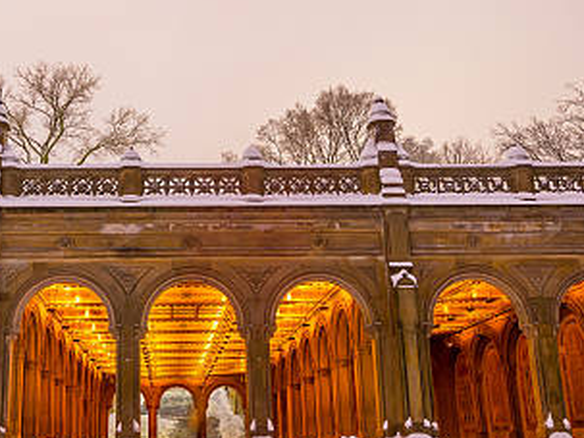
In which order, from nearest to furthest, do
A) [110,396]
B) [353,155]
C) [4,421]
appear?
[4,421] < [353,155] < [110,396]

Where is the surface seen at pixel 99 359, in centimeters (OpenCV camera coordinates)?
(-964, 707, 3234)

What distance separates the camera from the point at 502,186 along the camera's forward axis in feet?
61.1

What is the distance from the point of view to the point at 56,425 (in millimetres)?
21690

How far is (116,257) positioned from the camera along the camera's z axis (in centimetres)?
1622

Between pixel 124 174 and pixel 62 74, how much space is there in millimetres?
13626

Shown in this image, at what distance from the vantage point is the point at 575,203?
60.0 ft

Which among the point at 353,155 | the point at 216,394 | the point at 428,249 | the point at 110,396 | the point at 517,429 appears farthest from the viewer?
the point at 216,394

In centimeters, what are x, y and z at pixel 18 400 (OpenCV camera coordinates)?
(-686, 457, 1585)

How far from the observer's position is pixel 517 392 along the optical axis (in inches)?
864

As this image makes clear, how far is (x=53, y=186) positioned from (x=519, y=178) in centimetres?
1201

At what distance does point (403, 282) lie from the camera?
17.0 metres

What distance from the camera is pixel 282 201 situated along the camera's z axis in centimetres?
1725

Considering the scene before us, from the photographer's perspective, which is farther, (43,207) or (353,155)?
(353,155)

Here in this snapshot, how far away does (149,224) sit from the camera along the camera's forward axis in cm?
1658

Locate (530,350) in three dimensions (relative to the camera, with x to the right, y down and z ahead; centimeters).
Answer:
(575, 324, 1765)

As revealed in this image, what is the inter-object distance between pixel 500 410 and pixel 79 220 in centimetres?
1482

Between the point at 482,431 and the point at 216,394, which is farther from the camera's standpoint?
the point at 216,394

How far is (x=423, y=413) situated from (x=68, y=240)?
31.2ft

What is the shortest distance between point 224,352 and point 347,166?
14433 mm

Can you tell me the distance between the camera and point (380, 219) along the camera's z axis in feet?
57.6

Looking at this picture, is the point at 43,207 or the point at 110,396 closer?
the point at 43,207

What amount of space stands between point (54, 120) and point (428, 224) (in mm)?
17359
